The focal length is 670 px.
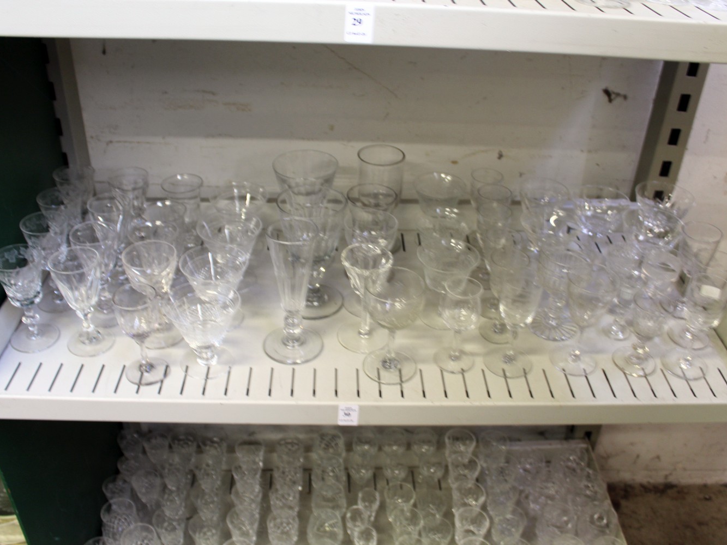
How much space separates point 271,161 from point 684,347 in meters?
0.91

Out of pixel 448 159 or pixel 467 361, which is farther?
pixel 448 159

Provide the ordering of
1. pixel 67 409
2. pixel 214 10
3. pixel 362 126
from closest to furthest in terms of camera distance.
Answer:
pixel 214 10 < pixel 67 409 < pixel 362 126

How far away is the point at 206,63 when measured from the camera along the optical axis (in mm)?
1343

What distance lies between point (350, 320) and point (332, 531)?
61cm

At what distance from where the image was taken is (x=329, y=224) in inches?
50.1

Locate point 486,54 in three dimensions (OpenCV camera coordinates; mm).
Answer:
(246, -436, 1336)

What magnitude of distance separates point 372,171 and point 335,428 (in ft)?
2.70

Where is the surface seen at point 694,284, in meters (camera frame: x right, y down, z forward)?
(0.63, 0.02, 1.26)

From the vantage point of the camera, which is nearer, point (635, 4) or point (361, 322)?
point (635, 4)

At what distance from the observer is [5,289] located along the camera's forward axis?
1183 millimetres

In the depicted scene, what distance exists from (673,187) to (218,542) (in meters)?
1.31

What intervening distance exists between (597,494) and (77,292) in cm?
132

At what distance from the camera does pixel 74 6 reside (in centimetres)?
81

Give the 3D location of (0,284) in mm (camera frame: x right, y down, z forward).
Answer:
(-668, 23, 1236)

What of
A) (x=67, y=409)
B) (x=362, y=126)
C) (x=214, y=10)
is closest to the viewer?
(x=214, y=10)

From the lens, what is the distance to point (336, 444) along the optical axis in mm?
1751

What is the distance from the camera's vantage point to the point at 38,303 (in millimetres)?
1289

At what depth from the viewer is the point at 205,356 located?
1178mm

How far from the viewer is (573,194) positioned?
1422 mm

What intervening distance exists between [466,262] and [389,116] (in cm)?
36

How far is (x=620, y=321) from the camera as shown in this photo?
1.30 meters

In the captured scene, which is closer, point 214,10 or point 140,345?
point 214,10
